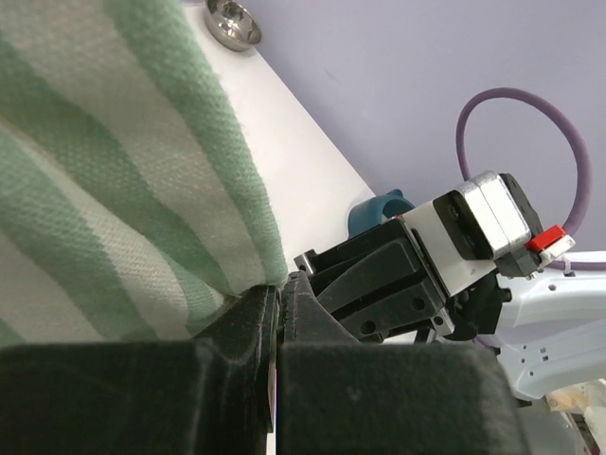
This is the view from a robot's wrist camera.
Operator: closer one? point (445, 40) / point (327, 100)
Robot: Point (445, 40).
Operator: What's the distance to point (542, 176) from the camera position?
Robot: 64.8 cm.
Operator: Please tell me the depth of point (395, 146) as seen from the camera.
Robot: 73.9 cm.
